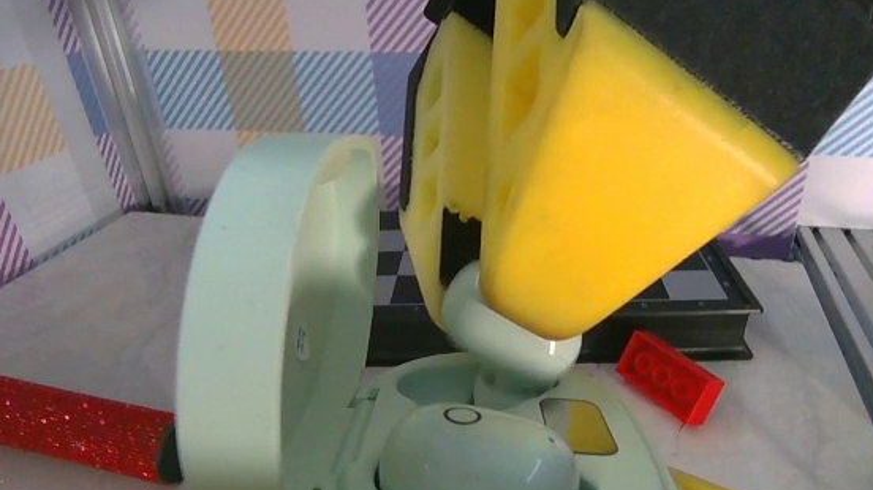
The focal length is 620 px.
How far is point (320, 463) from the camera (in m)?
0.066
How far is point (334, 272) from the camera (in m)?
0.086
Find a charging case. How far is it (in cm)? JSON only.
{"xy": [269, 460], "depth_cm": 5.2}
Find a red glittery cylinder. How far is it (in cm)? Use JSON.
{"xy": [103, 433], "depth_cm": 34.3}
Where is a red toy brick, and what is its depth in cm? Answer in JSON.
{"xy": [661, 373], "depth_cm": 40.0}
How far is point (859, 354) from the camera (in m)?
0.444
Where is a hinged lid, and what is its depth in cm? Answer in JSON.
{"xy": [282, 271], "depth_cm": 5.0}
